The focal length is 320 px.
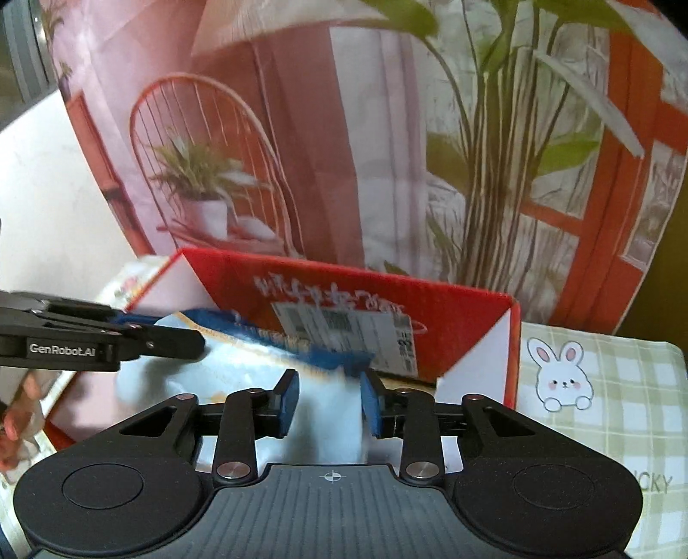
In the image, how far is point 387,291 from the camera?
0.751 feet

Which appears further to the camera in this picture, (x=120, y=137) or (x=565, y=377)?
(x=120, y=137)

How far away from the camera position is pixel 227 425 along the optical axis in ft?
0.243

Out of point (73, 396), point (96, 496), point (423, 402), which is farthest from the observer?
point (73, 396)

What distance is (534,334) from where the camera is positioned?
324mm

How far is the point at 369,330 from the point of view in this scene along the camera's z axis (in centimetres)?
26.6

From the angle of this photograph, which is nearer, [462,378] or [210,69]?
[462,378]

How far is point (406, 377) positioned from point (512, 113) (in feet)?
0.925

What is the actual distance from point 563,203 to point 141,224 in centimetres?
94.7

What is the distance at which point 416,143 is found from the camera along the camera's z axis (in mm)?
321

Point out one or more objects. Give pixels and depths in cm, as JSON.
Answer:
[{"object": "cartoon bunny", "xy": [563, 381], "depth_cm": 26.5}]

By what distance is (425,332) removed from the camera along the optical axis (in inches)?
9.48

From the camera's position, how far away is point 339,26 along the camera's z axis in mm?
251

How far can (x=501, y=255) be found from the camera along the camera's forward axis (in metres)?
0.355

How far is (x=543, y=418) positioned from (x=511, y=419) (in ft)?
0.804

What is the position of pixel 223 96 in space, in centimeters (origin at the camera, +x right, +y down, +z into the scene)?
(-15.3, -29.8, 38.4)

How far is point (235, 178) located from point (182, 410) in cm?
49.4

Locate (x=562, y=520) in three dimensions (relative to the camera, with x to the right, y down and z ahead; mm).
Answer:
(40, 37, 34)
